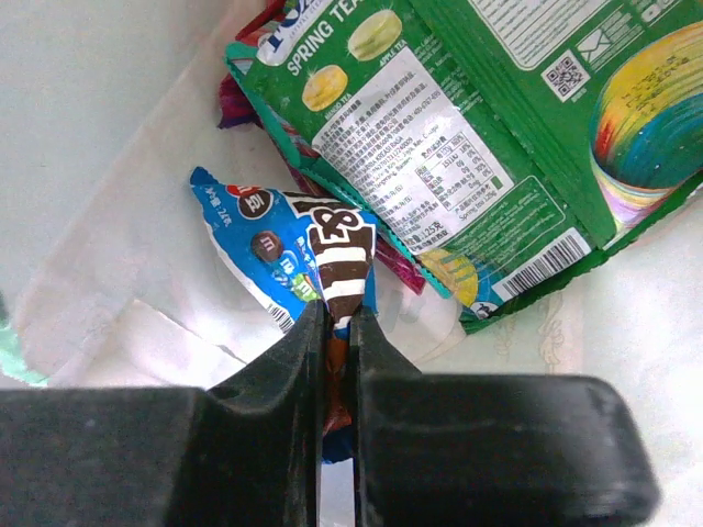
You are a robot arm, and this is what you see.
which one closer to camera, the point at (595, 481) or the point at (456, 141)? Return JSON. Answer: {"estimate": "point at (595, 481)"}
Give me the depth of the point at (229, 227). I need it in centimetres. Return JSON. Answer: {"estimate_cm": 16.1}
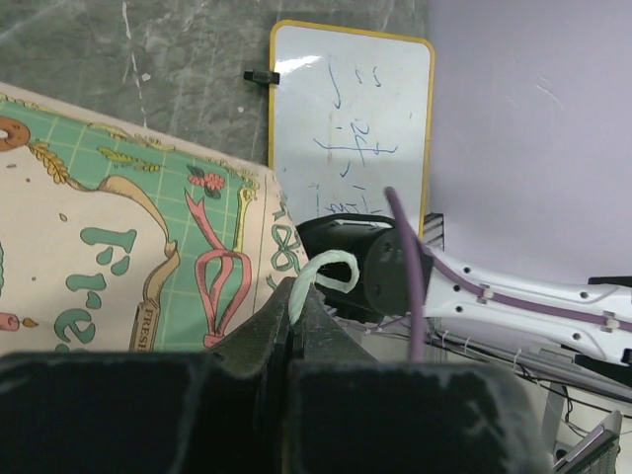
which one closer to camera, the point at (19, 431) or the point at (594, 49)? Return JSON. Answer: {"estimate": "point at (19, 431)"}
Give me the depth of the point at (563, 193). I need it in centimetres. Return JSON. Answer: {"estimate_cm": 71.4}
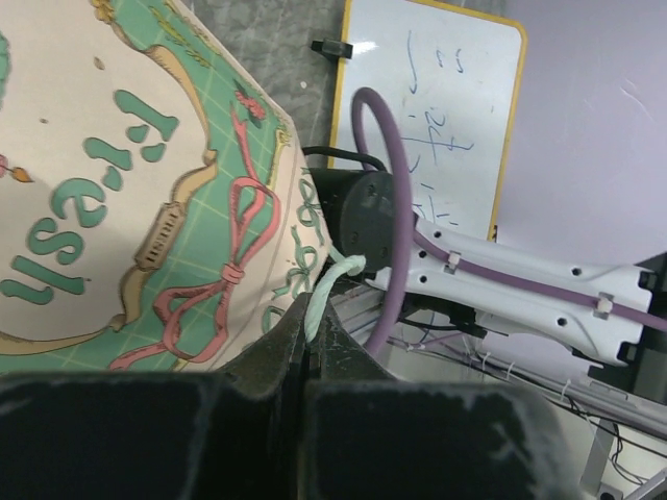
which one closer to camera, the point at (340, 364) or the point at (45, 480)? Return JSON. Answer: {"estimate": "point at (45, 480)"}
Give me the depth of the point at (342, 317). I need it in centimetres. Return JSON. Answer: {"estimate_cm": 53.5}
